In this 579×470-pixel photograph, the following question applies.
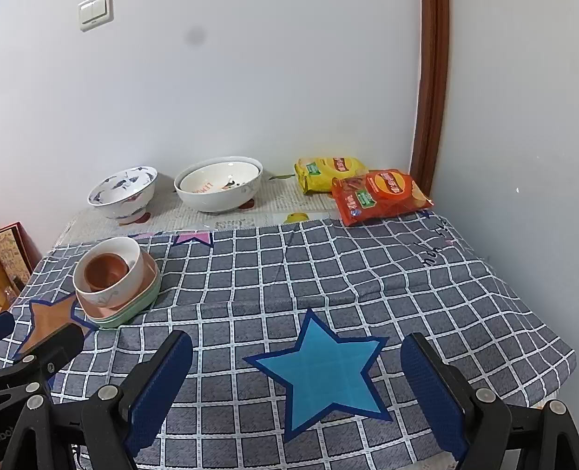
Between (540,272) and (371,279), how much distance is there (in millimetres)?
357

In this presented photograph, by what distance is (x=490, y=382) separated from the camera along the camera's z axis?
9.87 inches

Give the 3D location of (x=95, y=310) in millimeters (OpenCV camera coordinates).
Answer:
(-285, 105, 339)

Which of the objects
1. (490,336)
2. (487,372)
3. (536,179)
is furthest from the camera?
(536,179)

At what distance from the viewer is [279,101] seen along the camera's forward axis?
63.4 cm

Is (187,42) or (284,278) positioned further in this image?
(187,42)

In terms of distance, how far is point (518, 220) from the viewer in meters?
0.437

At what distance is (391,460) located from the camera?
0.205 meters

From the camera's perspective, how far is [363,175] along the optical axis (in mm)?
562

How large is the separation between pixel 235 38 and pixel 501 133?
608 mm

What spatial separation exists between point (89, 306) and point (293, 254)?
1.120 feet

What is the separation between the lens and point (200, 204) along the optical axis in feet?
1.803

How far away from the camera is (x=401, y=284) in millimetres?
395

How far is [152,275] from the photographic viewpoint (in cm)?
39.1

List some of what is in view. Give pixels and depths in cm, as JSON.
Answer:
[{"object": "blue star", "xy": [324, 373], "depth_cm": 29.9}]

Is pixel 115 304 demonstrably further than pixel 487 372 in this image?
Yes

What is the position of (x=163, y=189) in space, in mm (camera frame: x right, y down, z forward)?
(-334, -125, 702)

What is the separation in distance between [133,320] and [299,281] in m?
0.255
